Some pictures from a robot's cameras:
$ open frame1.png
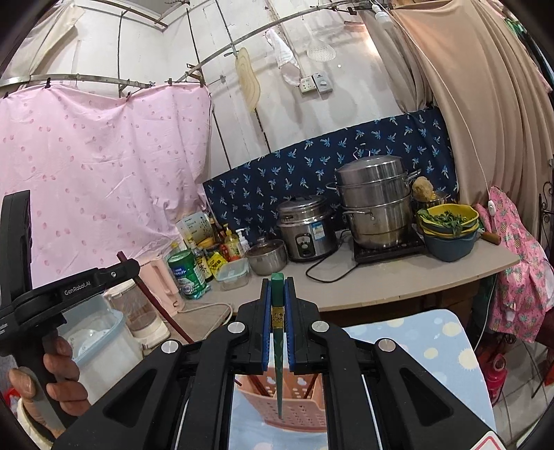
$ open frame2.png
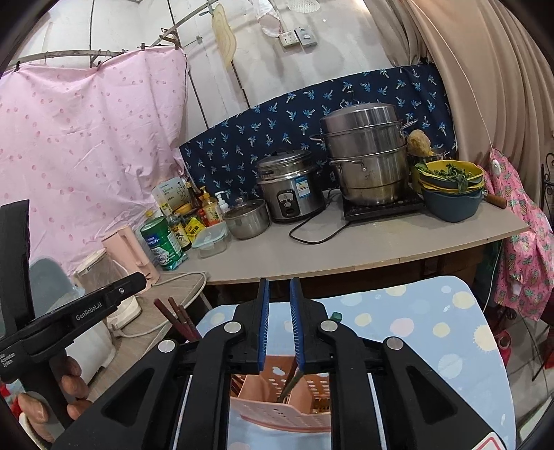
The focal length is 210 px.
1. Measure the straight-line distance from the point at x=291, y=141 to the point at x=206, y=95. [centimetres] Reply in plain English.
Estimated: 61.0 cm.
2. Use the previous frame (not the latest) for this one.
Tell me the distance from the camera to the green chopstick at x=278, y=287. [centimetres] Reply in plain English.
Depth: 10.9 cm.
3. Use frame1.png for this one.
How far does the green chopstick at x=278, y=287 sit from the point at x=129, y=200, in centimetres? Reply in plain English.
~95.9 cm
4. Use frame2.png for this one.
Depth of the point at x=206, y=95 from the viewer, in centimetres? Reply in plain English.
Depth: 101.9 cm.
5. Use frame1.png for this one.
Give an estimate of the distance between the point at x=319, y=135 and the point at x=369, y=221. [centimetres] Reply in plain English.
They're about 64.3 cm apart.
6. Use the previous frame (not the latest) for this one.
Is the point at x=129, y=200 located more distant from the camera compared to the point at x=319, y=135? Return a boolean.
false
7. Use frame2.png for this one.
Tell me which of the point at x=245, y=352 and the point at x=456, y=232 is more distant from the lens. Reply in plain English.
It's the point at x=456, y=232.
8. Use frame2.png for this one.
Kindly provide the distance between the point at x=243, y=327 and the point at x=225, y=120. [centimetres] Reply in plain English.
Approximately 111.8 cm.
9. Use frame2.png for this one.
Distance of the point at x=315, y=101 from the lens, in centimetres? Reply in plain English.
Somewhere near 83.1 cm.
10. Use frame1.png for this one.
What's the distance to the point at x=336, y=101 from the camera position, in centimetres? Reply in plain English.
About 100.2 cm from the camera.
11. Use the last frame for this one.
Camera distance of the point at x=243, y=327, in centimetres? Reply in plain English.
About 7.6 cm.
